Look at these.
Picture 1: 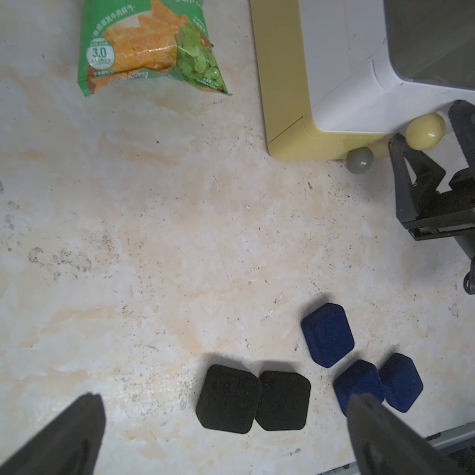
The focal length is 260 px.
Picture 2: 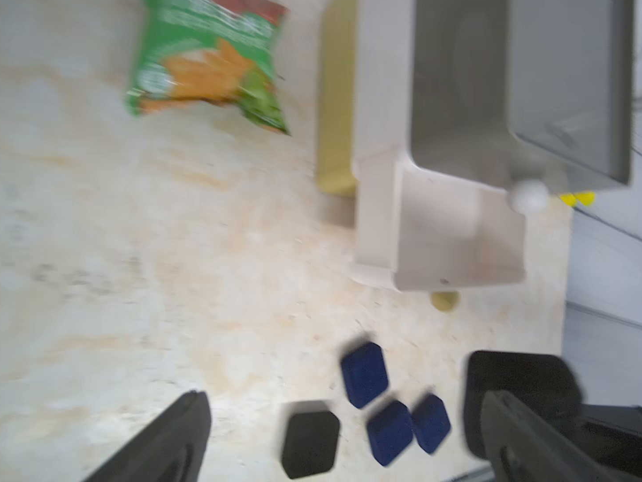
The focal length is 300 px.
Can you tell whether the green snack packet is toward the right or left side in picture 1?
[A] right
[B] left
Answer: [B] left
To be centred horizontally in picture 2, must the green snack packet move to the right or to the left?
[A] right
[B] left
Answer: [A] right
